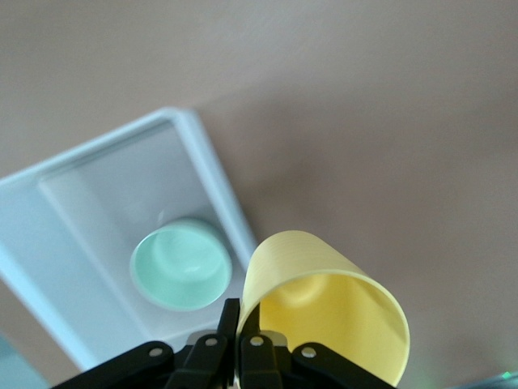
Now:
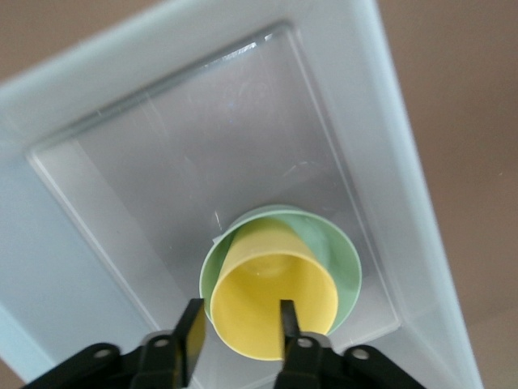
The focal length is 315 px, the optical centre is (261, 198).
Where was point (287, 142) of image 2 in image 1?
[194, 179]
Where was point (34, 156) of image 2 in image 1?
[40, 182]
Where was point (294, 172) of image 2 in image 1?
[199, 197]
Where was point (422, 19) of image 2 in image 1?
[278, 109]
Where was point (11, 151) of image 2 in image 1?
[26, 176]
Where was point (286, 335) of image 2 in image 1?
on the gripper
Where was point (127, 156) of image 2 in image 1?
[95, 181]
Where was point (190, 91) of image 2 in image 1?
[133, 146]
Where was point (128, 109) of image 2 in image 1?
[95, 154]
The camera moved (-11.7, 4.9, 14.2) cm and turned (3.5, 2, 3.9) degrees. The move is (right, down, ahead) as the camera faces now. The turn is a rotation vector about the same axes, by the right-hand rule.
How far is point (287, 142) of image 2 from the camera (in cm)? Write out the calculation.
Match in image 1: (194, 179)
Lens distortion: small
With the camera's turn undone = (194, 179) rotated by (-3.5, -2, -3.9) degrees = (182, 203)
Shift in x = 182 - 287 = -105 px
Pixels from centre = 182 - 261 = -79 px
Depth = (focal length × move right - pixels from centre × move ahead) / shift = (315 × (-11.7) - (-79) × 14.2) / (-105) = (-3685.5 - (-1121.8)) / (-105) = -2563.7 / (-105) = 24.4 cm
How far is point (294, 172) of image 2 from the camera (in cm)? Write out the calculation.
Match in image 1: (199, 197)
Lens distortion: small
With the camera's turn undone = (199, 197) rotated by (-3.5, -2, -3.9) degrees = (188, 221)
Shift in x = 188 - 294 = -106 px
Pixels from centre = 188 - 261 = -73 px
Depth = (focal length × move right - pixels from centre × move ahead) / shift = (315 × (-11.7) - (-73) × 14.2) / (-106) = (-3685.5 - (-1036.6)) / (-106) = -2648.9 / (-106) = 25.0 cm
